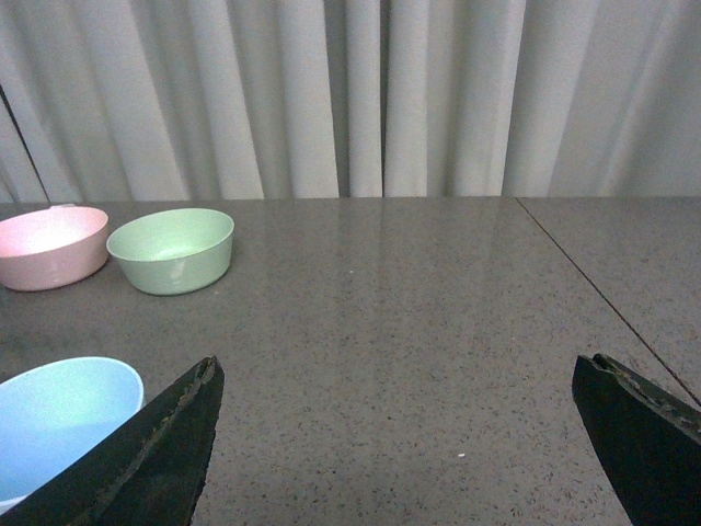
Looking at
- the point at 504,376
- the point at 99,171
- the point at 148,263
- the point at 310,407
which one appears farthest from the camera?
the point at 99,171

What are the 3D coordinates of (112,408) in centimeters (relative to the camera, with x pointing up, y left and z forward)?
(-7.1, 12.2, 22.0)

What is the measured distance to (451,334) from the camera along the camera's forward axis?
355 millimetres

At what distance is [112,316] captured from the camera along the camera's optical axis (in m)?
0.379

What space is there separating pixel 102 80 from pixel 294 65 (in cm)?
24.2

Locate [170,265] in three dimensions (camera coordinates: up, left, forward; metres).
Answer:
(0.002, 0.157, 0.377)

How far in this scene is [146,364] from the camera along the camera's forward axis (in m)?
0.326

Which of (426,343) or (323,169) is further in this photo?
(323,169)

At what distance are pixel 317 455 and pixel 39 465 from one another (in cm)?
14.0

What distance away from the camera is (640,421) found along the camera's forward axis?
7.9 cm

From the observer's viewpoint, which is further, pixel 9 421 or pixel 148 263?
pixel 148 263

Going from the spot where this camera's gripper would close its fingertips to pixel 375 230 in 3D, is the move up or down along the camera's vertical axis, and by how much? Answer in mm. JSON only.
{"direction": "up", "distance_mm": 68}

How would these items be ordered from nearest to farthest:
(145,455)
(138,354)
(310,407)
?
(145,455), (310,407), (138,354)

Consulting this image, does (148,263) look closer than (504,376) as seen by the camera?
No

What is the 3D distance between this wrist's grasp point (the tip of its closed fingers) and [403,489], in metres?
0.171

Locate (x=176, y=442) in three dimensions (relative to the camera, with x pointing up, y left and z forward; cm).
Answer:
(-3.1, 3.1, 7.7)

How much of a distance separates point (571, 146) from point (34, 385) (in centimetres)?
66.3

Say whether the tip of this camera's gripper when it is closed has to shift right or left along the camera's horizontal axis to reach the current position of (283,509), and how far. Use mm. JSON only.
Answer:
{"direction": "left", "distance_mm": 44}

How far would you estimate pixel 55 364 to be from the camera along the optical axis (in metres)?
0.207

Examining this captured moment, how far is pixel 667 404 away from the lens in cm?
7.7

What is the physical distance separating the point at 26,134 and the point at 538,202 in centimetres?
69.7

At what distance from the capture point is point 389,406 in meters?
0.289

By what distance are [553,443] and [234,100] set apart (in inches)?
20.23

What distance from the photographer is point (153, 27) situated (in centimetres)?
52.6

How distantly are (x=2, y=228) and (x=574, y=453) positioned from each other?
21.41 inches

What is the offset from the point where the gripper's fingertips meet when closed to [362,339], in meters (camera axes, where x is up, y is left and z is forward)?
(-0.035, 0.000, 0.249)

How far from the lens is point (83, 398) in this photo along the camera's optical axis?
0.218 m
